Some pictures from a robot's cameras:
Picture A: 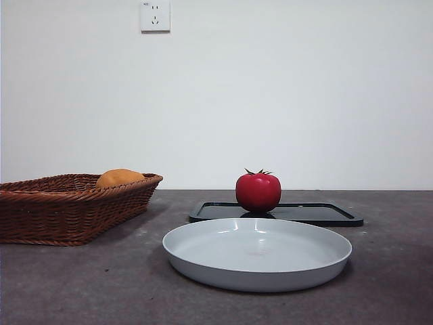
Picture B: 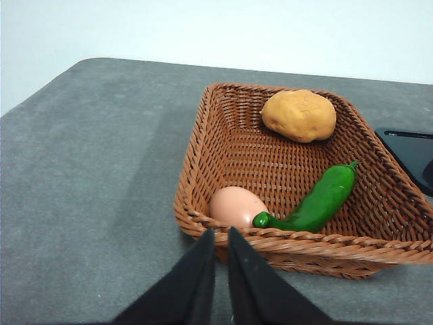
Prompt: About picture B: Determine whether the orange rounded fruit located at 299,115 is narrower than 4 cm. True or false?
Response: false

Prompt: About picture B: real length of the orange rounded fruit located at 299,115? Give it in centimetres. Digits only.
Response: 9.2

